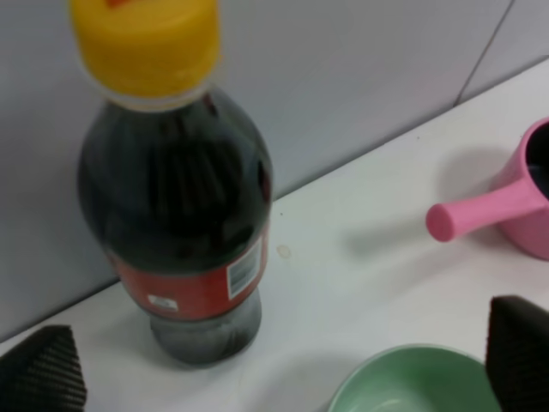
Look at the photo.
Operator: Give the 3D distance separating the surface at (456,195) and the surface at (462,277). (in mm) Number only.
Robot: 62
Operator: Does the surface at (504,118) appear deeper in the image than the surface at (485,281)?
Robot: Yes.
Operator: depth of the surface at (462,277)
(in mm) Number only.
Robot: 337
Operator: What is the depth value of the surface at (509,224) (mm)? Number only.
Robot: 340
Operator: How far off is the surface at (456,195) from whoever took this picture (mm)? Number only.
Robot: 369
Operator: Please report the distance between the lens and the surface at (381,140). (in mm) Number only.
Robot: 394
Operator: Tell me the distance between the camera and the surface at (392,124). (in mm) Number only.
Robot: 388
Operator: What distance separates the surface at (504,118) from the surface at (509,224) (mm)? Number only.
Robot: 107
